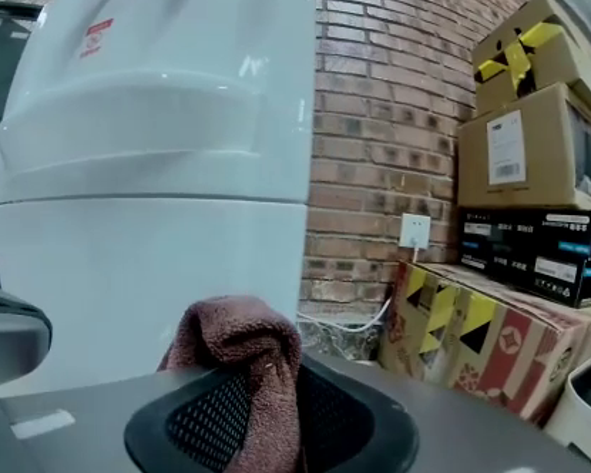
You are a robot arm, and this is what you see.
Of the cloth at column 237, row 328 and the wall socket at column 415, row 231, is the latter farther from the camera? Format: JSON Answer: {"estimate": true}
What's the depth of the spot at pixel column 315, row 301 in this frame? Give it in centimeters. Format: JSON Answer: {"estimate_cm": 55.5}
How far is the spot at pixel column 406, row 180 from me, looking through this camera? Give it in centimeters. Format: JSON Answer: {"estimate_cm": 53.3}
